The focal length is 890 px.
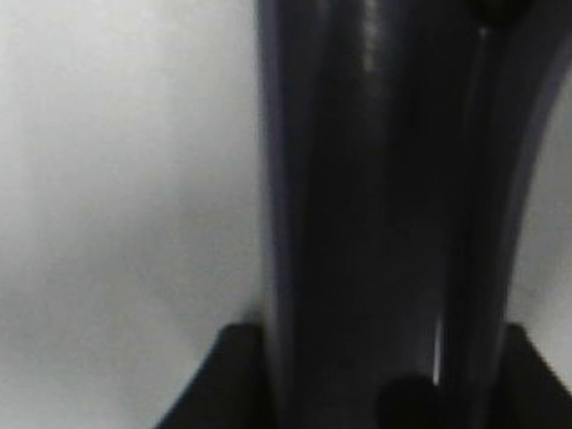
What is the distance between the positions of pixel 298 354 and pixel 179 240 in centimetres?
2.3

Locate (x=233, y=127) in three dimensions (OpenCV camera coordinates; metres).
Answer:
(-0.006, -0.011, 0.111)

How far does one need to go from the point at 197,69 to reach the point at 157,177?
1.5cm

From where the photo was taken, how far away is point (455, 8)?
0.111 metres

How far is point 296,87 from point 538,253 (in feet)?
0.129

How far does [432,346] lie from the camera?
0.409 feet

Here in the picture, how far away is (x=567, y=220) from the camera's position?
0.116 metres

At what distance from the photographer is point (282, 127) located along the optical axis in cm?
11.6

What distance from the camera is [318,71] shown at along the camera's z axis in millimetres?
112

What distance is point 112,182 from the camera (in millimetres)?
114

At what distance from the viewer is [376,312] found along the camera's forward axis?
123 mm

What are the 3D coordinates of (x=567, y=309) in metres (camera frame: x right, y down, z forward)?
(0.039, 0.013, 0.121)

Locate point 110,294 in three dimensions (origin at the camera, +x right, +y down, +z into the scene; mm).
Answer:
(-23, 10, 121)

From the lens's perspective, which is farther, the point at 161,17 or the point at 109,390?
the point at 109,390

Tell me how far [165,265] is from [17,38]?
3.4cm

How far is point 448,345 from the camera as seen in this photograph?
125 mm

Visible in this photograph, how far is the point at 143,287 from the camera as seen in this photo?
0.394 ft
